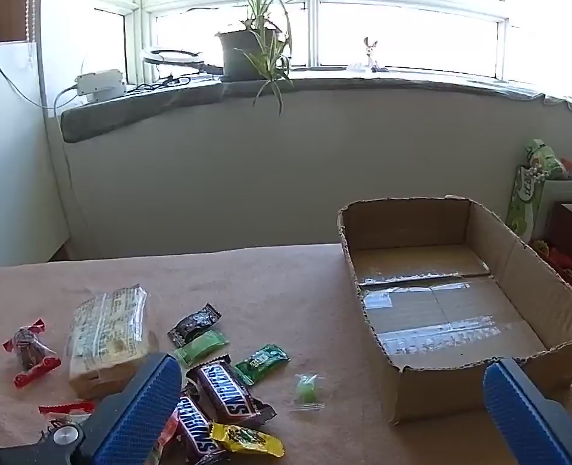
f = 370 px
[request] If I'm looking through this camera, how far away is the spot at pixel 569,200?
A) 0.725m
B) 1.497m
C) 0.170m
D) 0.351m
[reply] A
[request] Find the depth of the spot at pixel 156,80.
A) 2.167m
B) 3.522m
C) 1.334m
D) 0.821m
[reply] C
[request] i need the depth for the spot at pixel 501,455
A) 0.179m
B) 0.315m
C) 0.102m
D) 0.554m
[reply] A
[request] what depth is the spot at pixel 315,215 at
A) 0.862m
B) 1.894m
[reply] A
